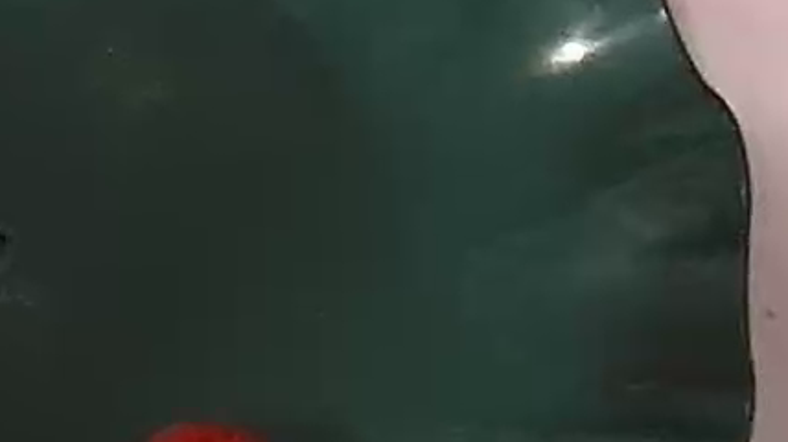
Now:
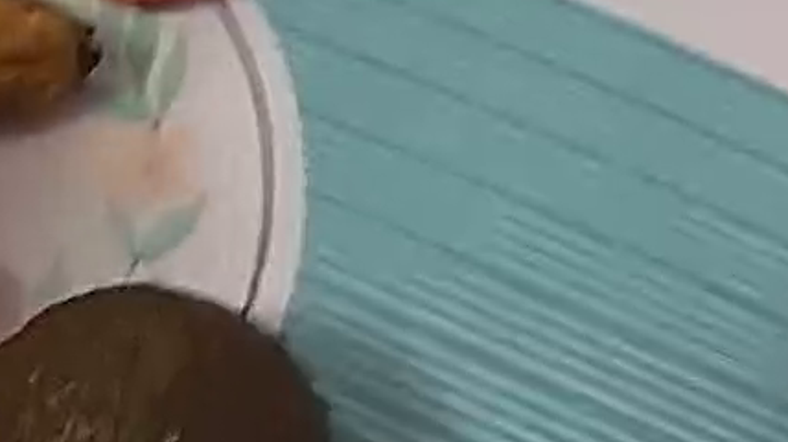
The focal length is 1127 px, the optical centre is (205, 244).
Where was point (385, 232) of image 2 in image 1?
out of view
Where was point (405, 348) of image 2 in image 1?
out of view
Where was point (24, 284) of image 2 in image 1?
out of view
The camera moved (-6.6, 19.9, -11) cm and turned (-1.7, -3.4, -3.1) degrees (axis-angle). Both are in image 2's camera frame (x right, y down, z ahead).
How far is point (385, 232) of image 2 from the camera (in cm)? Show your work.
Match in image 1: out of view, so can't triangulate
Depth by eye: about 22.1 cm
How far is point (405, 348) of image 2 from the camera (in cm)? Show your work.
Match in image 1: out of view, so can't triangulate
Depth by eye: about 21.1 cm
